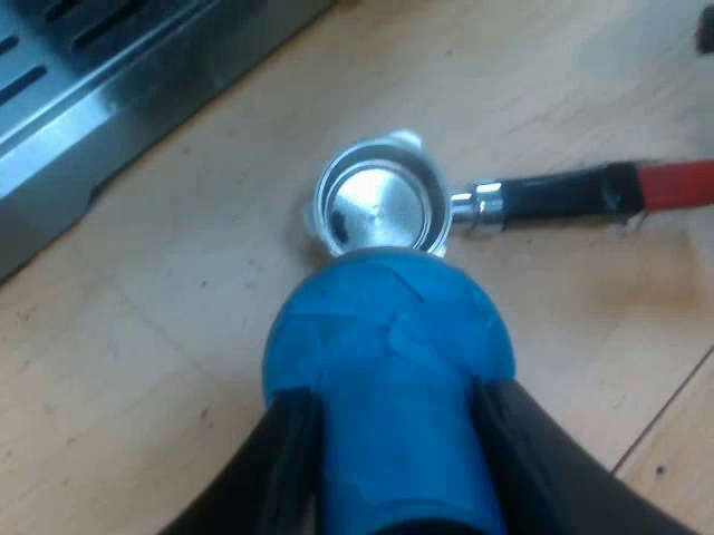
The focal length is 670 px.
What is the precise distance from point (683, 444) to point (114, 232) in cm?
28.6

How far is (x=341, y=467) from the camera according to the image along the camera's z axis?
90 mm

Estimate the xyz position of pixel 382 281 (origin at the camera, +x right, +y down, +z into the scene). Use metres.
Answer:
(0.003, -0.001, 0.123)

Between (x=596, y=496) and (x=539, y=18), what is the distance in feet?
1.157

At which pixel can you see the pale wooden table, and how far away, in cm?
(167, 334), 29.6 cm

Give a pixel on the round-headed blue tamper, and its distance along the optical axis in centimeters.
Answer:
(385, 323), 11.6 centimeters

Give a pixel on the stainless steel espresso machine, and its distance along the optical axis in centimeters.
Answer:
[89,89], 26.0 centimeters

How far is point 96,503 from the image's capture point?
10.77 inches

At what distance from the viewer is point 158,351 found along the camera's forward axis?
0.293m

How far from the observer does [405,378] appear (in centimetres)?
10.5

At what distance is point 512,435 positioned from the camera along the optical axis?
0.307ft

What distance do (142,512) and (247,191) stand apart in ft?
0.484

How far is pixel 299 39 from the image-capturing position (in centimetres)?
34.5

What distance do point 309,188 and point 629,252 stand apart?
169 mm

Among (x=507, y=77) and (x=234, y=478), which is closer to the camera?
(x=234, y=478)

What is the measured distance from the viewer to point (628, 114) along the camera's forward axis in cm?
37.5

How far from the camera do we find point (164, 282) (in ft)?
0.988

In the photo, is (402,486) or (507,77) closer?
(402,486)

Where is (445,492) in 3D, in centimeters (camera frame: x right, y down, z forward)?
(0.9, 2.5, 8.0)

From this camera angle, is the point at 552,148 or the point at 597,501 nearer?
the point at 597,501
